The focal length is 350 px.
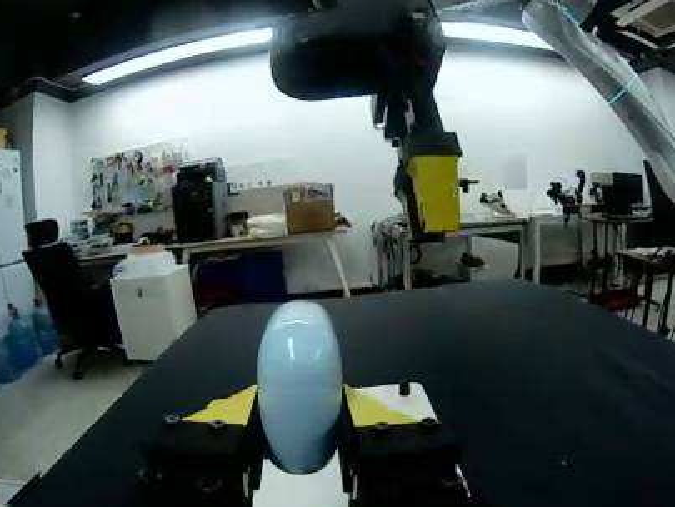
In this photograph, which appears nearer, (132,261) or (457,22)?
(132,261)

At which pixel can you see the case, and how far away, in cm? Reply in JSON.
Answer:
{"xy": [300, 386], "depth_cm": 8.5}

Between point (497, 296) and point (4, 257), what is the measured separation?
3.527m

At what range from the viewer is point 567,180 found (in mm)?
2782

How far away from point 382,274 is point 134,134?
281.5cm

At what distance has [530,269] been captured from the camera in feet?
9.327

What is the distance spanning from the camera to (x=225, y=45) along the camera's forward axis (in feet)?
8.382

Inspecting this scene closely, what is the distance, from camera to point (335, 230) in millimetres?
2505

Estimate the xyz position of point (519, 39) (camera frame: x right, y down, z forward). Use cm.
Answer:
(175.7, -199.4, 253.7)

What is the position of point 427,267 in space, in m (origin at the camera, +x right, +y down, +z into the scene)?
(0.805, 0.125, 3.074)

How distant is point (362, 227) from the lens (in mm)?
3119

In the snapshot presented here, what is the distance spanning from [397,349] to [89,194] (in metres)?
3.823

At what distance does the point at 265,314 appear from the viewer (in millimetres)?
626

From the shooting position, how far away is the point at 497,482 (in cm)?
18.8

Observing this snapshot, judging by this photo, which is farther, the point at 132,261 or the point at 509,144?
the point at 509,144

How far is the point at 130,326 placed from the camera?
2.014 m

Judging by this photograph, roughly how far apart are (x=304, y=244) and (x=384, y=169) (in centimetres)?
98.3

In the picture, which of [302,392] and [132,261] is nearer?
[302,392]
